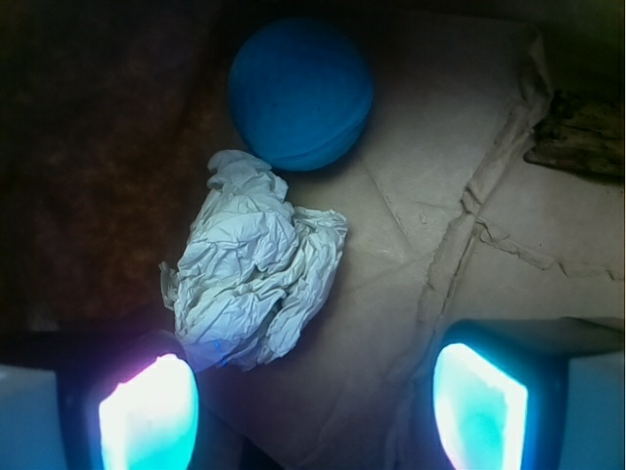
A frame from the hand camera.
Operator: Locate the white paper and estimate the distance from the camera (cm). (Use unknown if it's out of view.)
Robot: <253, 273>, 8.3 cm
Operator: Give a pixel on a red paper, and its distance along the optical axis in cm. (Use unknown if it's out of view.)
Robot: unknown
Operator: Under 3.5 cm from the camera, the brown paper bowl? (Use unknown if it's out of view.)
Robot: unknown
